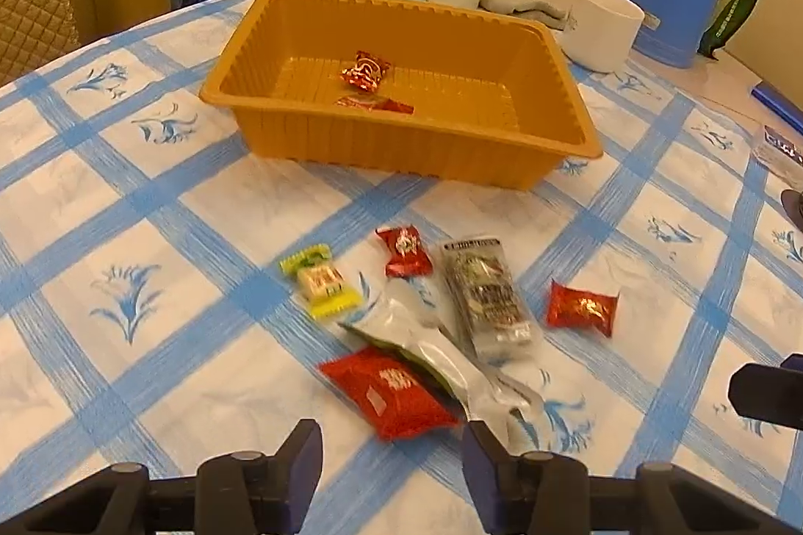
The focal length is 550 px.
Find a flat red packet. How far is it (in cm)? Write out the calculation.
Location: (389, 392)
Edges: (364, 416), (413, 372)
Size in the image = √((413 − 364)² + (416 − 372)²) = 66 px
Actual size ≈ 3.4 cm
Depth = focal length × actual size / size in the image = 550 × 3.4 / 66 = 28.3 cm
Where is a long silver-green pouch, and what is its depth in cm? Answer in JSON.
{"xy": [436, 356], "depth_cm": 28.6}
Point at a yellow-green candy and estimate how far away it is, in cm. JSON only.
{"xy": [320, 284], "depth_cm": 31.6}
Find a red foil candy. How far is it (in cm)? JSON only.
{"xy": [581, 309], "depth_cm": 32.8}
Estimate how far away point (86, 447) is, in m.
0.245
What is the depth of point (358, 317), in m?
0.319
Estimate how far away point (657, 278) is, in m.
0.379
